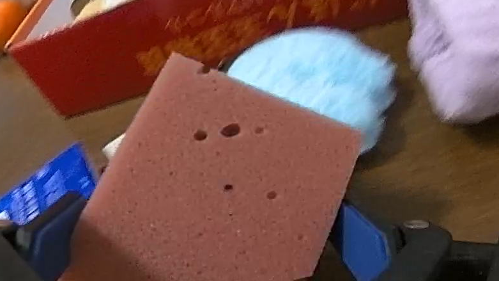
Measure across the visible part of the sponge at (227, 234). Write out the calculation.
Actual size ≈ 6.1 cm
Opposite edges: (99, 179), (312, 271)
Size in pixels = √((312 - 99)² + (271 - 179)²) = 232 px
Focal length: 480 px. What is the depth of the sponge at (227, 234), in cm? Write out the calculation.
Distance from the camera = focal length · actual size / size in pixels = 480 · 6.1 / 232 = 12.6 cm
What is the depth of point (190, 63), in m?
0.140
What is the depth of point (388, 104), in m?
0.205
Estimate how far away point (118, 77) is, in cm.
31.1
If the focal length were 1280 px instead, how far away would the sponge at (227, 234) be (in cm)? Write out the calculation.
Distance from the camera = focal length · actual size / size in pixels = 1280 · 6.1 / 232 = 33.7 cm
